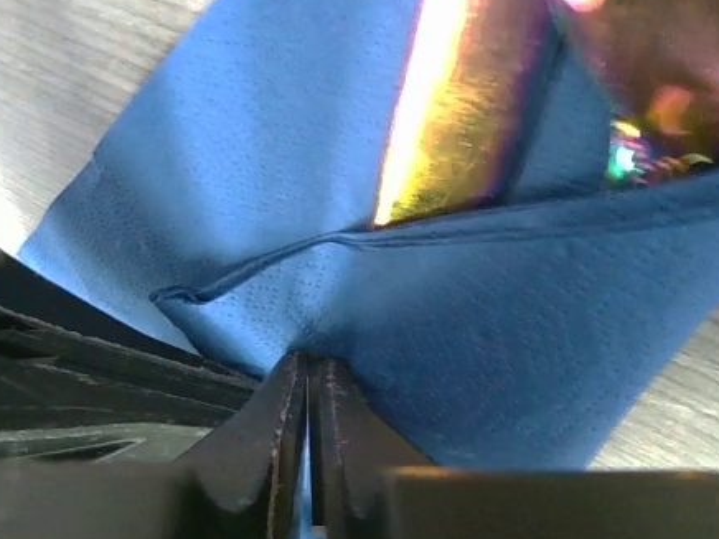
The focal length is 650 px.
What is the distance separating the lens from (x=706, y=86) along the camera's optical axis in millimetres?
82

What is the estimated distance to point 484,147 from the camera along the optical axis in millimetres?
101

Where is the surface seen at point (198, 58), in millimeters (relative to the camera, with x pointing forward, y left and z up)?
(118, 30, 39)

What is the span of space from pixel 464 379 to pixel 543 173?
0.146 feet

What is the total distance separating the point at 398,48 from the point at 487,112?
0.017 meters

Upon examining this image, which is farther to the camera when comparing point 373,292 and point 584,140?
point 373,292

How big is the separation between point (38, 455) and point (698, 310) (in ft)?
0.413

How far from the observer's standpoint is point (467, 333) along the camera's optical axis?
12.0 cm

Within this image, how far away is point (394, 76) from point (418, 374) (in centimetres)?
5.9

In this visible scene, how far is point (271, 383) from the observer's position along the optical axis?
0.122 m

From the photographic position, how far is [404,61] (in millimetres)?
100

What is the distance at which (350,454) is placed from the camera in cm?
8.7

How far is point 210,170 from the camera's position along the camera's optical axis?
0.439ft

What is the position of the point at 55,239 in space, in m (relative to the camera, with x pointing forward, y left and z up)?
(0.168, 0.081, 0.008)

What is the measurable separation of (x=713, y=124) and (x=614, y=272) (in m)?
0.026

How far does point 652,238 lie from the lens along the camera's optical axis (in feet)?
0.310

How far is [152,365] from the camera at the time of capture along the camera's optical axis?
0.455ft

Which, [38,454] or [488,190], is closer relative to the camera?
[488,190]

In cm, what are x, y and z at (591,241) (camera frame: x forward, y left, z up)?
(10.0, -3.5, 0.4)

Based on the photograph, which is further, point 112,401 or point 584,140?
point 112,401
